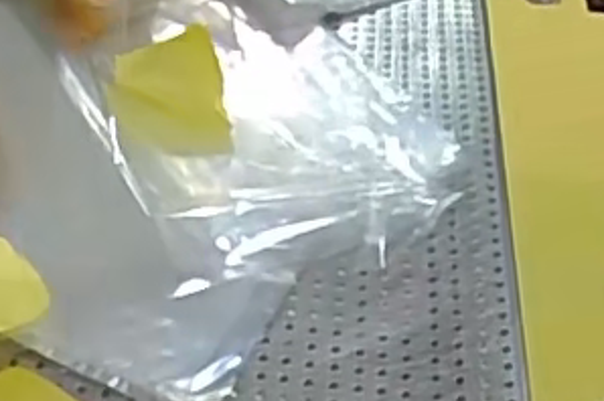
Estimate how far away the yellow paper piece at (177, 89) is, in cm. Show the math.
Opposite edges: (189, 25), (189, 156)
Real size ≈ 9.6 cm
Apparent size = 156 - 25 = 131 px
Focal length ≈ 1140 px
Distance = focal length · real size / apparent size = 1140 · 9.6 / 131 = 83.5 cm
